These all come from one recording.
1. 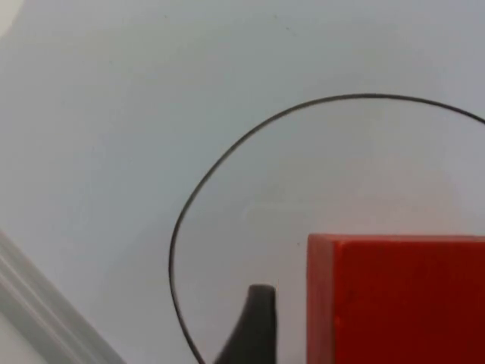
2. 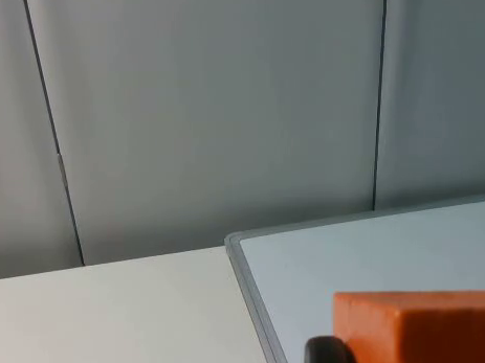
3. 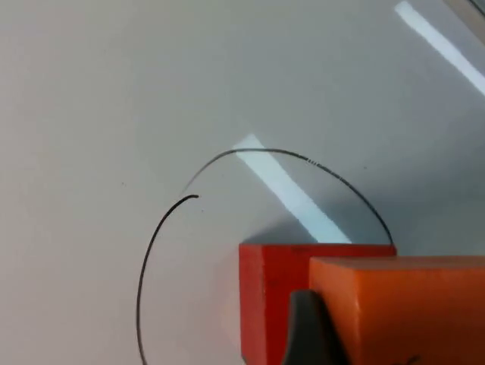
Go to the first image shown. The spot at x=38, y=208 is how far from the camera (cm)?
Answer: 15.6
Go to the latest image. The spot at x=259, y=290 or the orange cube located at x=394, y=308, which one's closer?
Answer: orange cube located at x=394, y=308
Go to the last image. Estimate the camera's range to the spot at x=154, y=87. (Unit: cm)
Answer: 22.0
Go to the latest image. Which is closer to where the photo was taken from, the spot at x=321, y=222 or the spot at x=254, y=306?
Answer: spot at x=254, y=306
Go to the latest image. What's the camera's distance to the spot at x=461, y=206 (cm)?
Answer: 24.0
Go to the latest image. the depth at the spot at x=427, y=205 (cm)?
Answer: 23.6
